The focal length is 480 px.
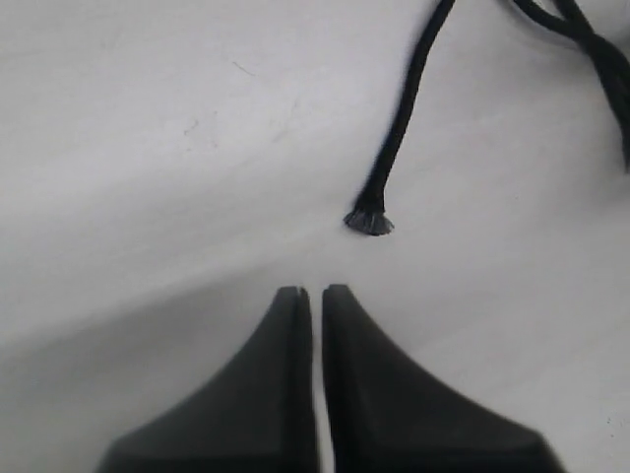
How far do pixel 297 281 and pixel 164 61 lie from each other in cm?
11.8

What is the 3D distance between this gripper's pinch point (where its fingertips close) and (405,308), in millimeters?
140

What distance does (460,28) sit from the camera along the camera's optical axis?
0.249 m

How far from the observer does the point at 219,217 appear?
0.739 ft

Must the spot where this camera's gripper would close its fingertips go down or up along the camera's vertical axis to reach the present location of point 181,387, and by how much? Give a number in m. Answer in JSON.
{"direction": "down", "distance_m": 0.048}

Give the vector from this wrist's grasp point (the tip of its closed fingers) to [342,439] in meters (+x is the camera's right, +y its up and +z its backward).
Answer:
(0.003, -0.005, 0.040)

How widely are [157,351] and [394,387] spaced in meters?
0.176

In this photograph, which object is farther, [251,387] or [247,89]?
[247,89]

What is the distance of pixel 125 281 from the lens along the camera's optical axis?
217mm

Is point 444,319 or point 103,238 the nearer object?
point 103,238

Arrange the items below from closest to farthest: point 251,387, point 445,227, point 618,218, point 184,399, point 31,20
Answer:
point 251,387 < point 31,20 < point 184,399 < point 445,227 < point 618,218

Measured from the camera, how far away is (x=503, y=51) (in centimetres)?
25.6

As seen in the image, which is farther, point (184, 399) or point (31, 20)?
point (184, 399)

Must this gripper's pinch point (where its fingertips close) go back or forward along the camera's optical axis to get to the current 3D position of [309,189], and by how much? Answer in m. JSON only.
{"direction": "forward", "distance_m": 0.115}

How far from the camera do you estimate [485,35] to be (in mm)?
253

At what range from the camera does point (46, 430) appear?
212 mm

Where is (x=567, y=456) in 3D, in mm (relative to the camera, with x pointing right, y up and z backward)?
(146, -139, -280)

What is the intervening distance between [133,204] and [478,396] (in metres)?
0.204

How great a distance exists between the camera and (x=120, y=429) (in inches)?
8.64

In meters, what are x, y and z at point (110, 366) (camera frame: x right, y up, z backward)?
(-0.090, -0.067, -0.217)

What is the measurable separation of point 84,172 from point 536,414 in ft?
0.873

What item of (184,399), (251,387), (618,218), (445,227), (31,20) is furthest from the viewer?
(618,218)

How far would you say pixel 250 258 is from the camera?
230 millimetres

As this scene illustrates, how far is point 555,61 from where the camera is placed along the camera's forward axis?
0.263 meters

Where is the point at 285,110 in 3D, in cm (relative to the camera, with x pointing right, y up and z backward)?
(-1.3, 4.9, -23.0)

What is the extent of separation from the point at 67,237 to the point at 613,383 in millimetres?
304

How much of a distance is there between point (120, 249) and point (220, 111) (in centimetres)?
7.6
